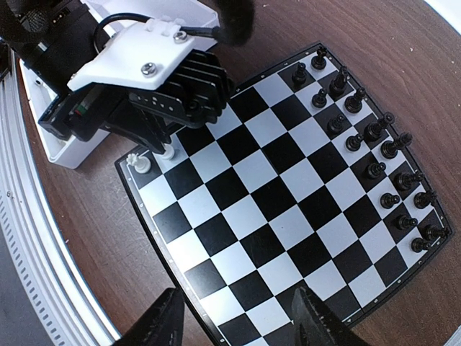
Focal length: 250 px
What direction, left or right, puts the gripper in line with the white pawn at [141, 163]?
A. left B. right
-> A.
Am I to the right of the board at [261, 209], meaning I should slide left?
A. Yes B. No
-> B.
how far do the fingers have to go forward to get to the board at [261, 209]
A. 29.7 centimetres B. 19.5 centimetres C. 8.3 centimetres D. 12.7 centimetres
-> D.
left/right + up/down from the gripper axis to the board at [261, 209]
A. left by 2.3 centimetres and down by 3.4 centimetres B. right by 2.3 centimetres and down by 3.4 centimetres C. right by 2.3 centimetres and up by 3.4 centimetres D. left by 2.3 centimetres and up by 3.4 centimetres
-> B.
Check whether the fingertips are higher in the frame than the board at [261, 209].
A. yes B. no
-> B.
